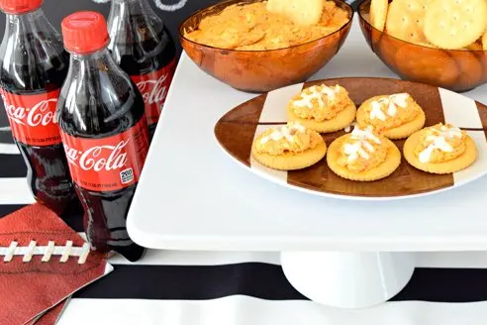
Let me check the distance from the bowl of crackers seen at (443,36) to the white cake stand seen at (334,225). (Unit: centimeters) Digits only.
17.7
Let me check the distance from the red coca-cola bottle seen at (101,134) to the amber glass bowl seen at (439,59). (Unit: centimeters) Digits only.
24.9
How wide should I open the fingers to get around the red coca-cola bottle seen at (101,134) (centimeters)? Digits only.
5.8
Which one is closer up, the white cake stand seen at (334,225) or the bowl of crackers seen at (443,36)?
white cake stand
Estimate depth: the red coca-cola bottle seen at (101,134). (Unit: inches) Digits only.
26.5
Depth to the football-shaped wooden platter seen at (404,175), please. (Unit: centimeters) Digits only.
62.6
